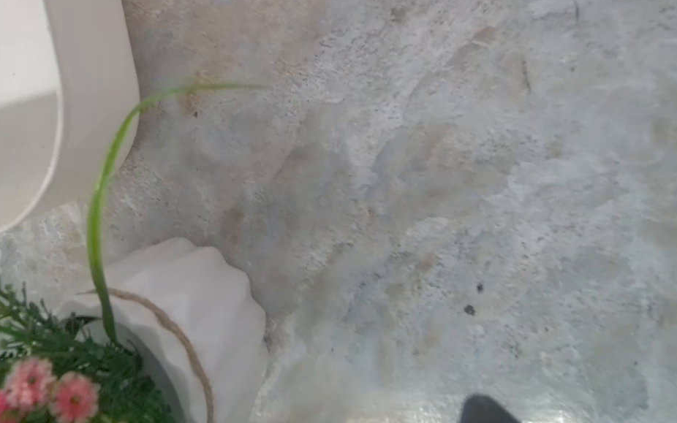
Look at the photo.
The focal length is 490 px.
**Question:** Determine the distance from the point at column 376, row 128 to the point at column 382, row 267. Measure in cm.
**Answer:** 5.6

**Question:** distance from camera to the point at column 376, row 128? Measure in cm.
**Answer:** 21.2

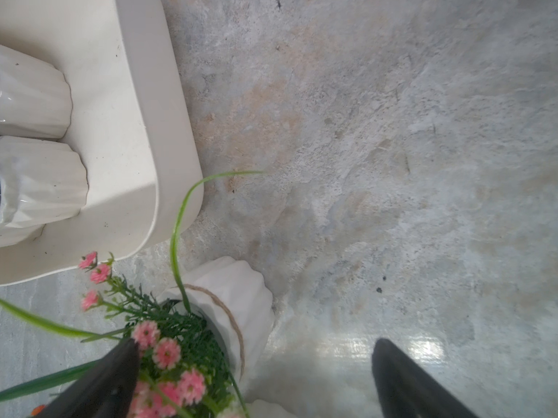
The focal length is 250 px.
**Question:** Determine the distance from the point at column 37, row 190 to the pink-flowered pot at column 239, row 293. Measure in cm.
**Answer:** 22.3

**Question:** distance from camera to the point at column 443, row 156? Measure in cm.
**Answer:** 17.5

